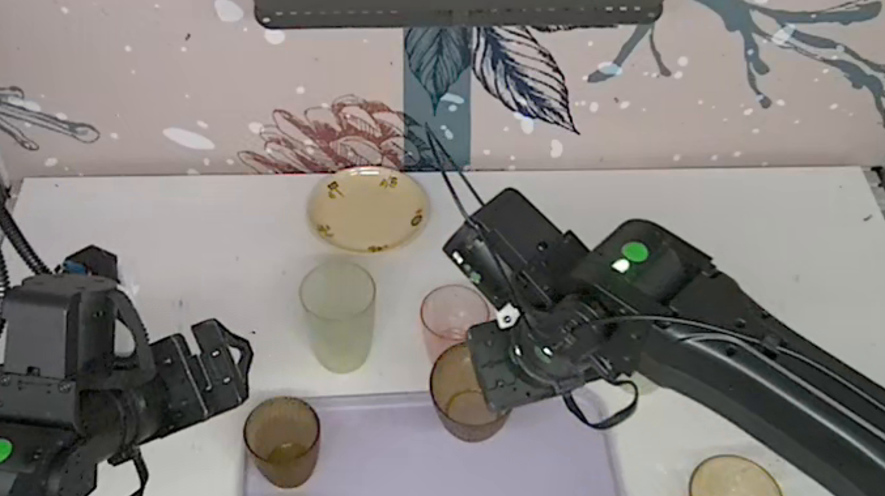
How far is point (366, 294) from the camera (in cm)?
98.0
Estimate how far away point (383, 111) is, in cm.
120.0
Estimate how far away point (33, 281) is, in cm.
59.4
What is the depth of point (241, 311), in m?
1.09
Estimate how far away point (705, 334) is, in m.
0.52
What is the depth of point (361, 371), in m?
1.05
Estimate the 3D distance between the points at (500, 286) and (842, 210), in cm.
76.5
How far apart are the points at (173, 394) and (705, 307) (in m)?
0.37
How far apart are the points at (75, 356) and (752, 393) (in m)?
0.39
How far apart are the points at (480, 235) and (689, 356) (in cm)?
16.1
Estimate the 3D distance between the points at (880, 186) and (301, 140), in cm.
76.4
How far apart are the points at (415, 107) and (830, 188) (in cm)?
54.0
